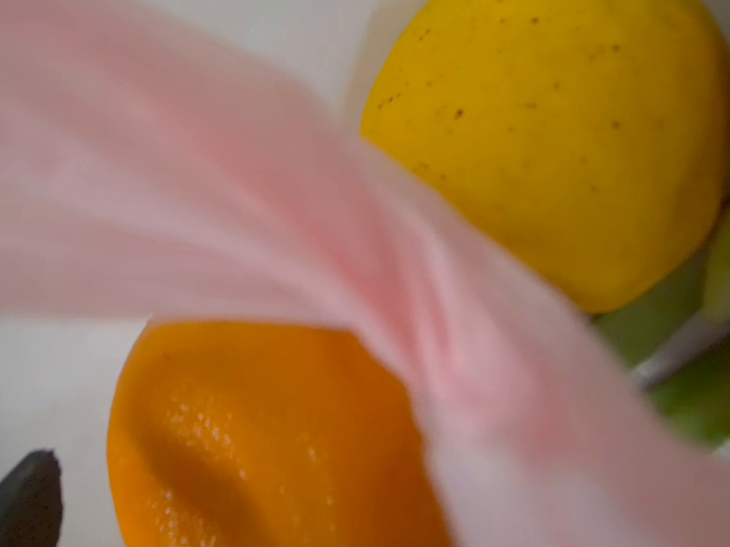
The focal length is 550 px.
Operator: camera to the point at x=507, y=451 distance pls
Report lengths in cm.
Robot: approximately 10.0 cm
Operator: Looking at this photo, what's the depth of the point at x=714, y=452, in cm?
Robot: approximately 15.6 cm
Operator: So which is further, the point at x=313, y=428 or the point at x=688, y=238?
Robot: the point at x=688, y=238
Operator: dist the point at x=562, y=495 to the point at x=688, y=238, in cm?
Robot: approximately 4.9 cm
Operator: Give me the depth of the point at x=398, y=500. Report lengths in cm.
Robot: approximately 9.6 cm
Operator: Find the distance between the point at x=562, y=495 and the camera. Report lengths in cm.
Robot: approximately 10.4 cm
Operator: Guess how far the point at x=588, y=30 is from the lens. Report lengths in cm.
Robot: approximately 10.1 cm
